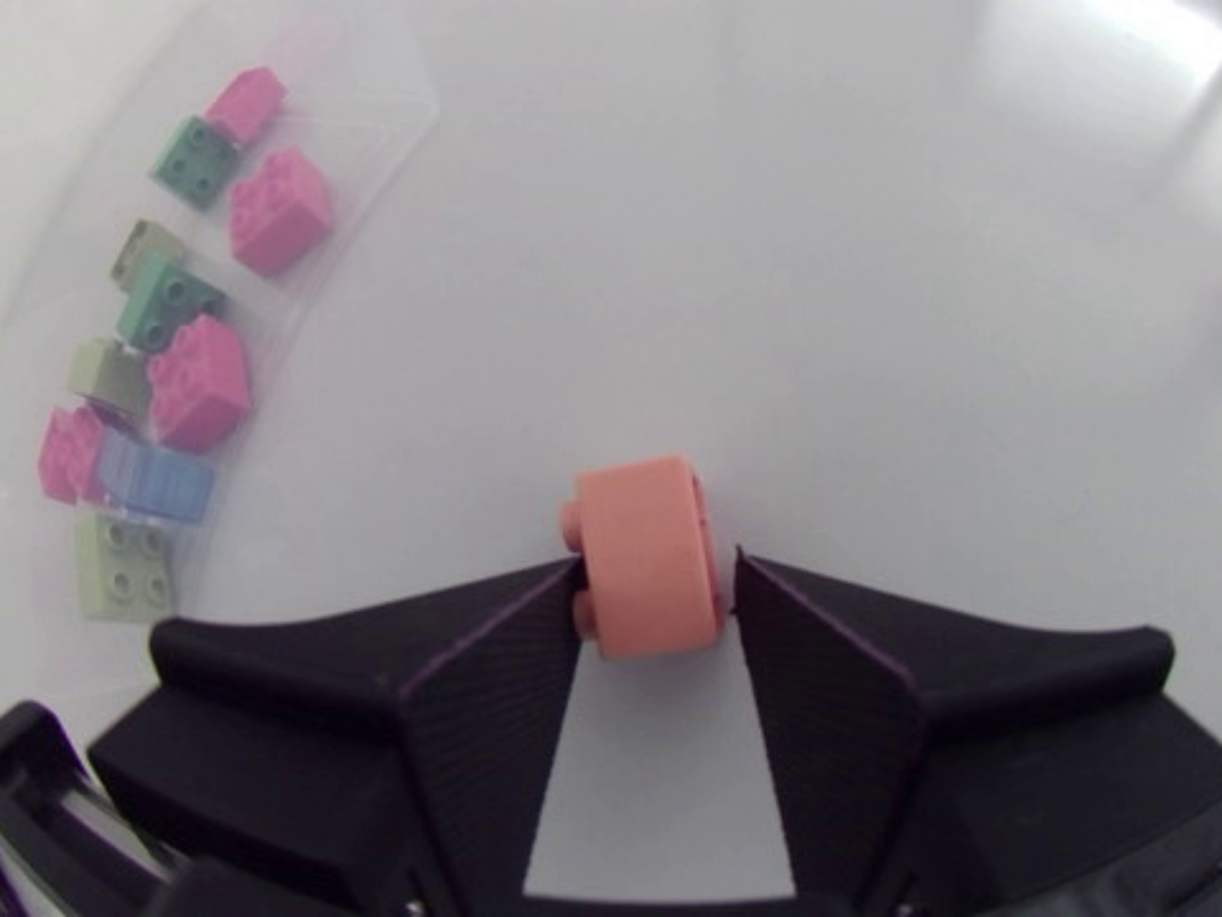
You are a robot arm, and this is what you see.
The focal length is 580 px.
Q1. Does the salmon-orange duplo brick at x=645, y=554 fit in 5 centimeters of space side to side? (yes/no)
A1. Yes

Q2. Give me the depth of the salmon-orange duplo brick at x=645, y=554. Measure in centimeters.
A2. Approx. 9.0 centimeters

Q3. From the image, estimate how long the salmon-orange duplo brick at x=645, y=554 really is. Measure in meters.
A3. Approx. 0.032 meters

